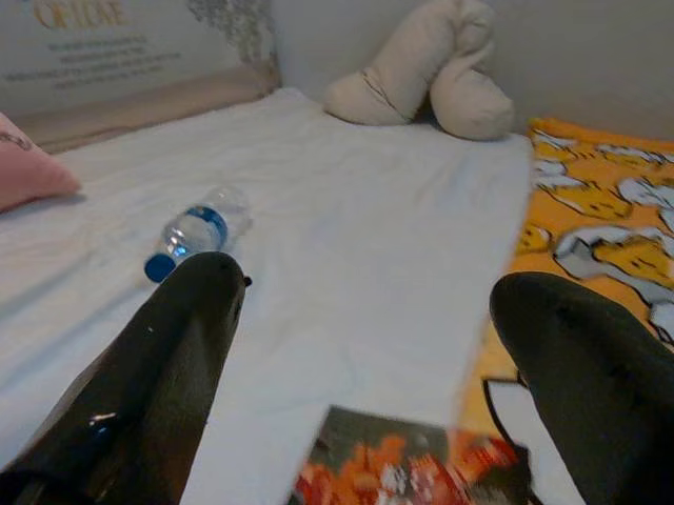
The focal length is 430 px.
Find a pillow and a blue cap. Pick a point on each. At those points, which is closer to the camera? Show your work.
Pillow: at (32, 174), depth: about 54.1 cm
Blue cap: at (160, 265), depth: about 41.9 cm
Comparison: 41.9 < 54.1
Answer: blue cap
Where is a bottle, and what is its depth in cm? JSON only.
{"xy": [212, 225], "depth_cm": 48.1}
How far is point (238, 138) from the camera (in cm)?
89.0
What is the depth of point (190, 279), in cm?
8.5
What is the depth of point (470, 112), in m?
0.96
